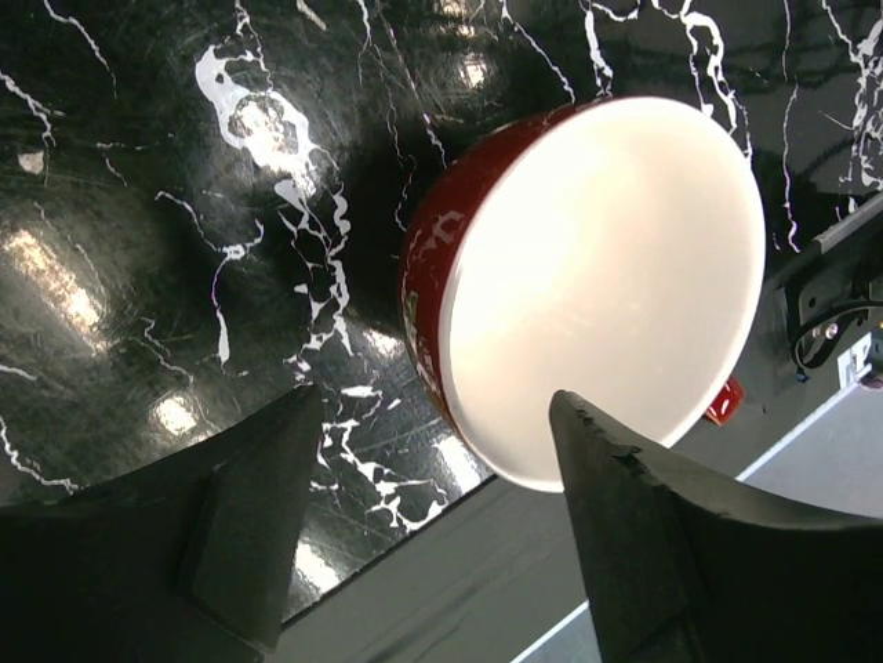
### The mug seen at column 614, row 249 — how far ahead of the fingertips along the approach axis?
The mug seen at column 614, row 249: 6.2 cm.

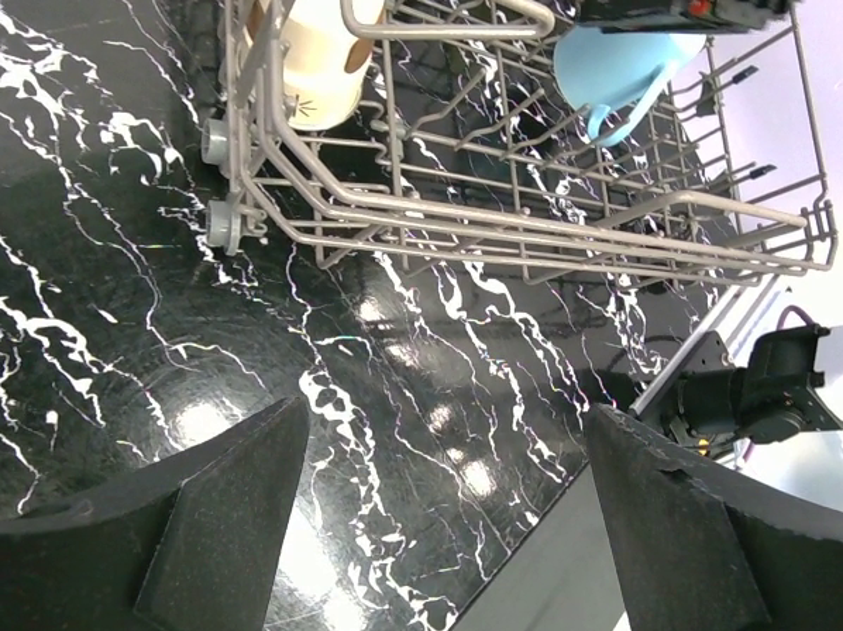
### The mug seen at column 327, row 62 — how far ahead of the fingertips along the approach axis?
The mug seen at column 327, row 62: 21.5 cm.

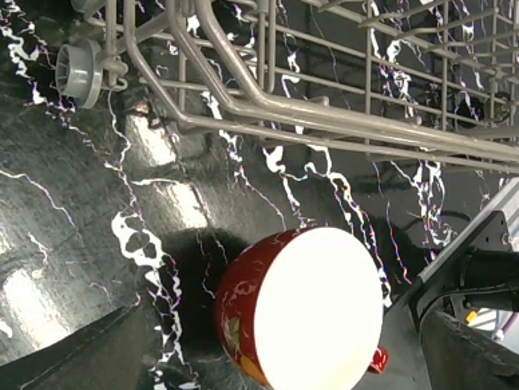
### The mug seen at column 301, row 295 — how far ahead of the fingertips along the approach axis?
The mug seen at column 301, row 295: 10.1 cm.

